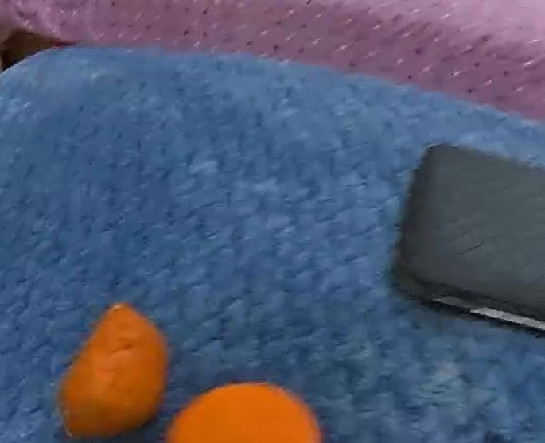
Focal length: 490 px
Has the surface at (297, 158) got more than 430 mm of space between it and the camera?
no
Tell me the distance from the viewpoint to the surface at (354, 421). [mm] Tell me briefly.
Close to 127 mm.
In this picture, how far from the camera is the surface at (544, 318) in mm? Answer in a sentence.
I'd say 142 mm.
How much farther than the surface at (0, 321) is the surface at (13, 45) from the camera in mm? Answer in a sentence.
The gap is 1016 mm.
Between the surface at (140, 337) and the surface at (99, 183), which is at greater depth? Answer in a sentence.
The more distant is the surface at (99, 183).
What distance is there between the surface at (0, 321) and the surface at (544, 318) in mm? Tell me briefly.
Approximately 188 mm.
